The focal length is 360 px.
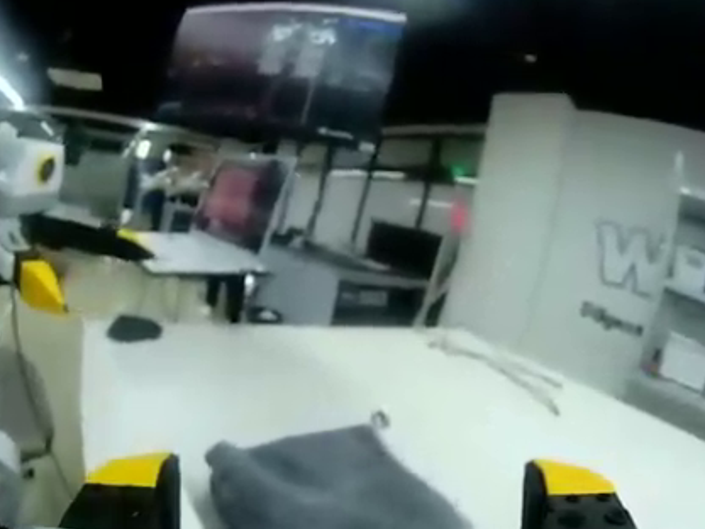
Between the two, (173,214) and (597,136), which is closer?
(597,136)

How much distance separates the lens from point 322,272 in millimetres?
2615

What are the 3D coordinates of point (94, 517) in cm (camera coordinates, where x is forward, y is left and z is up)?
(5.4, 6.4, -6.1)

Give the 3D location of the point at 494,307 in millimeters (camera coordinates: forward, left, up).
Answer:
(2994, -1252, -364)

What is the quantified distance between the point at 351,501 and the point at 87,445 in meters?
0.27

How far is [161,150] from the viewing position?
4.51m

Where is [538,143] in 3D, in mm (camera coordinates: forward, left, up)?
(2813, -1667, 1122)

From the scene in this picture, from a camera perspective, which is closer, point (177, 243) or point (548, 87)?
point (177, 243)

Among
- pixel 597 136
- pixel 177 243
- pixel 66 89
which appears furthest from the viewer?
pixel 66 89

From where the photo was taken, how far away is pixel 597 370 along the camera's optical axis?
2.41 m

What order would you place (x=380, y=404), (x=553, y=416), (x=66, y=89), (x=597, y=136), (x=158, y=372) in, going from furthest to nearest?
(x=66, y=89) → (x=597, y=136) → (x=553, y=416) → (x=380, y=404) → (x=158, y=372)

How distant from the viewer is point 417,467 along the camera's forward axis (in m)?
0.39

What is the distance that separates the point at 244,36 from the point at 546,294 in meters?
3.00

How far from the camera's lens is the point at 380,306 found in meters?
2.98

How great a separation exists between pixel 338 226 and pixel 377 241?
1275mm

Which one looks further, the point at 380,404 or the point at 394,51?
the point at 394,51

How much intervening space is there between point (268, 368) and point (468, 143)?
420.8cm

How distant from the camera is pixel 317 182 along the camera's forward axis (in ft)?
19.21

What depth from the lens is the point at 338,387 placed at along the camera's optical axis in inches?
22.78

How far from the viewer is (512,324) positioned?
9.375ft

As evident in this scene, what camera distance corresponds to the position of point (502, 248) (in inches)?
117.92

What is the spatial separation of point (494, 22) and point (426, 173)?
7.907ft

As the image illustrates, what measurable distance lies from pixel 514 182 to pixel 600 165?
86.0 cm
